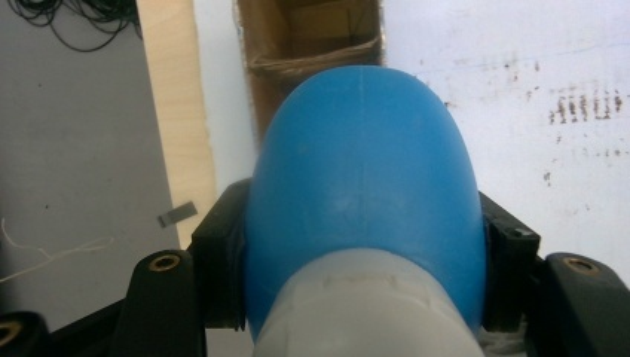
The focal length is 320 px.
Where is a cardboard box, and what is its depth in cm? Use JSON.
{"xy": [305, 36], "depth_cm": 38.6}
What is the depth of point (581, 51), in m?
0.350
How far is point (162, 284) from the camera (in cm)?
6.2
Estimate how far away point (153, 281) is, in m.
0.063
